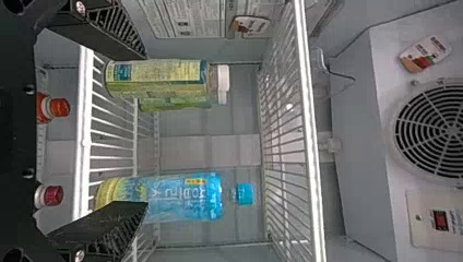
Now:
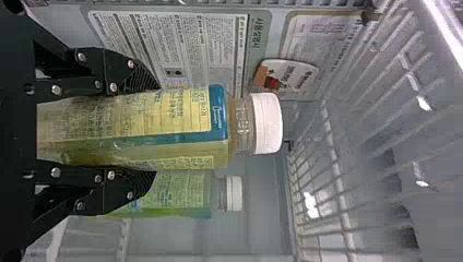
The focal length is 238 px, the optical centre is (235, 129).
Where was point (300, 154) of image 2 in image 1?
[264, 72]
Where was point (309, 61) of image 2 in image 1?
[264, 16]
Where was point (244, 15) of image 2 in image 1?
out of view
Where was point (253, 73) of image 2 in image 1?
[231, 23]
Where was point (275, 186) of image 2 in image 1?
[250, 94]
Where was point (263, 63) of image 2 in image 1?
[236, 19]
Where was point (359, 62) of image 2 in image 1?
[285, 22]
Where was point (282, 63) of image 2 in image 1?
[246, 19]
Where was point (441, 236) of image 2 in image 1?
[341, 118]
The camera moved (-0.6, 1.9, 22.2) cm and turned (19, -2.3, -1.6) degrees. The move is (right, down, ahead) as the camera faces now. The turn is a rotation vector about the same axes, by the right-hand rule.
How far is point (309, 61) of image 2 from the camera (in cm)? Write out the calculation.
Match in image 1: (264, 16)
Lens distortion: small
With the camera's turn undone = (264, 16) rotated by (-19, 2.3, 1.6) degrees = (273, 103)
Disparity in y = 103 - 61 = 42 px
Pixels from centre = 103 - 129 = -26 px
Depth = (focal length × move down - pixels from centre × move ahead) / disparity = (238 × 1.9 - (-26) × 22.2) / 42 = (452.2 - (-577.2)) / 42 = 1029.4 / 42 = 24.5 cm
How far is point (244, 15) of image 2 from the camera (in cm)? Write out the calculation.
Match in image 1: out of view, so can't triangulate
Depth ≈ 20.4 cm
